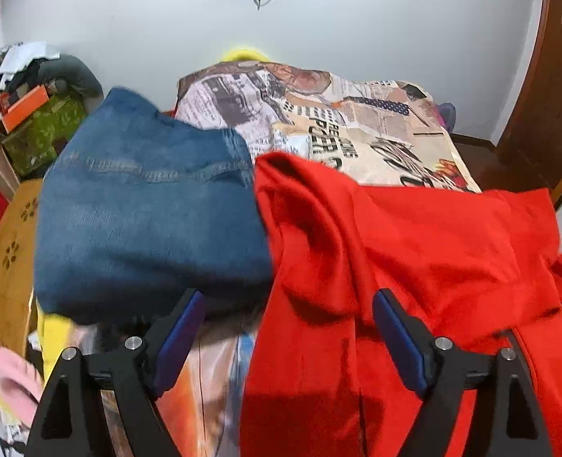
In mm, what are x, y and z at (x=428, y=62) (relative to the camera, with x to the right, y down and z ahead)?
(884, -1007, 1068)

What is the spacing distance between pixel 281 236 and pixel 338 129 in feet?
1.328

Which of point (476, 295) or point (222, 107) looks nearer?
point (476, 295)

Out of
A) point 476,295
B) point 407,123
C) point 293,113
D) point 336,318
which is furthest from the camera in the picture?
point 407,123

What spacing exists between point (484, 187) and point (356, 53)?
115.3 cm

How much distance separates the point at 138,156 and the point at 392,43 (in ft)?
4.743

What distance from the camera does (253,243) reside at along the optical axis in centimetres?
17.8

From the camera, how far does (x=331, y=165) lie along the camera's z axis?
0.349 meters

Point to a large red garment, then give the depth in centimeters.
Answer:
(431, 257), 19.9 centimeters

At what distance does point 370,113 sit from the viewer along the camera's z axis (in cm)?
53.9

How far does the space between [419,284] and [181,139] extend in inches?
11.35

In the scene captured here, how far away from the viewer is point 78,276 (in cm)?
10.9

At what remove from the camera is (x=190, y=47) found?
94.6 cm

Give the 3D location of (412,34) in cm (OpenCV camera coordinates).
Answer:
(72.5, -108.6, 94.0)

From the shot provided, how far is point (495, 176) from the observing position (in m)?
1.319

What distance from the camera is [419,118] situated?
22.55 inches

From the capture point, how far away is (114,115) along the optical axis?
20.4 centimetres
